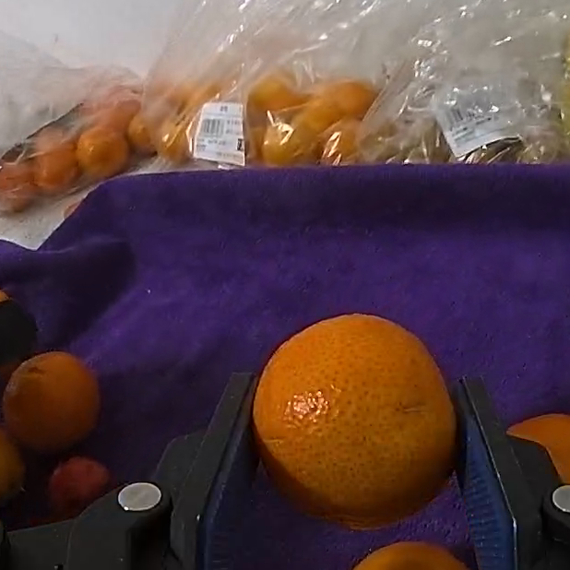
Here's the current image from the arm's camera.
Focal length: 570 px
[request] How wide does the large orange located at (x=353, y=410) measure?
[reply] Approximately 0.037m.
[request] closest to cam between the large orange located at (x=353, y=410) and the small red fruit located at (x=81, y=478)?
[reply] It looks like the large orange is nearer.
